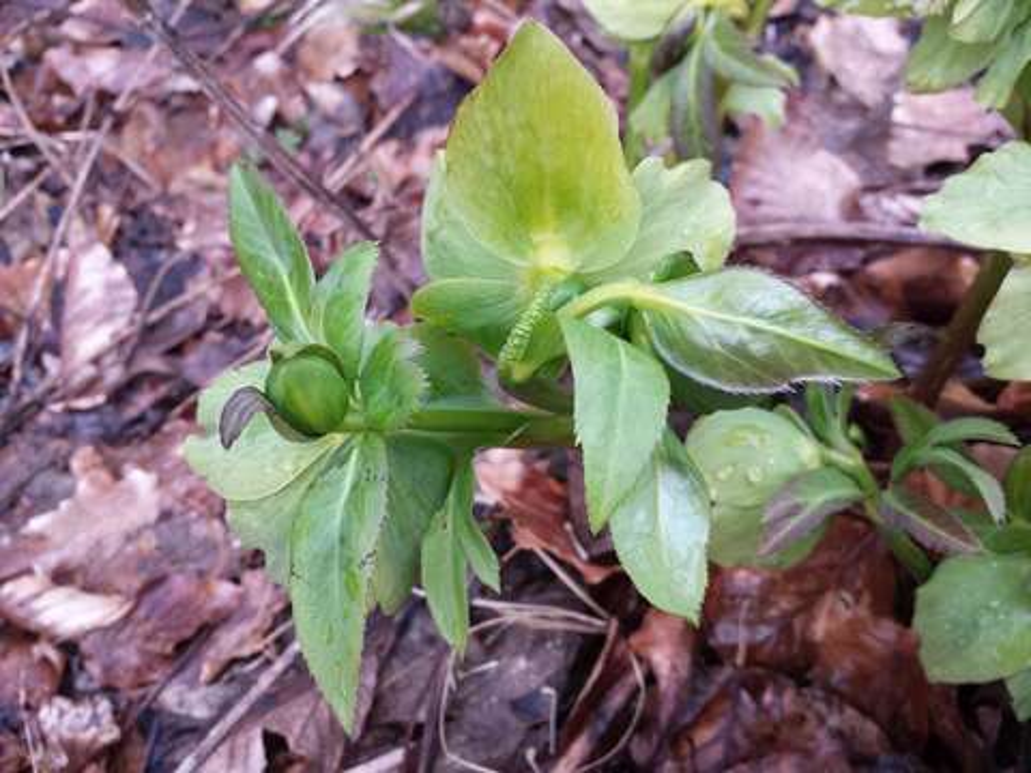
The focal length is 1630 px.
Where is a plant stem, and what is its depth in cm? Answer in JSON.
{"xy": [961, 329], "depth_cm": 39.4}
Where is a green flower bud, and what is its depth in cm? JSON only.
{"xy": [308, 391], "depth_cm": 26.4}
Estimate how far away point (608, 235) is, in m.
0.28
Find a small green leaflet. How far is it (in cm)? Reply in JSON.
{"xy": [338, 567], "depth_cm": 27.5}
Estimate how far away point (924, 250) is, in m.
0.48
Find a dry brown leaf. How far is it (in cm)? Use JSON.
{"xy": [791, 174], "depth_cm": 52.9}
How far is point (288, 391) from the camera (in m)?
0.26
